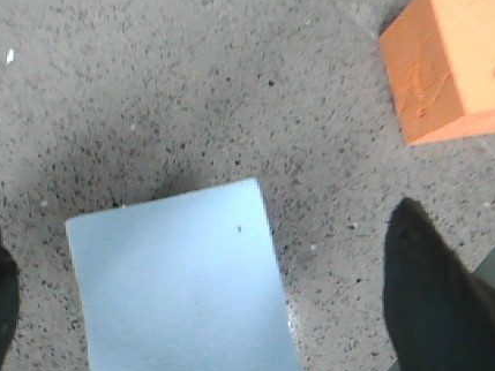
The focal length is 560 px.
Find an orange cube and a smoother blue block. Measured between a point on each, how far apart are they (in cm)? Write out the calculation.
Orange cube: pixel (479, 53), depth ≈ 25.2 cm
Smoother blue block: pixel (179, 278), depth ≈ 16.0 cm
Offset in the image plane ≈ 14.9 cm
Depth offset = 25.2 - 16.0 = 9.2 cm
Distance = √(offset in the image plane² + depth offset²) = √(14.9² + 9.2²) = 17.5 cm
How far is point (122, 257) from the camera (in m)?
0.160
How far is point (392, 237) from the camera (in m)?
0.106
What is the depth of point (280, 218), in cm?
28.8
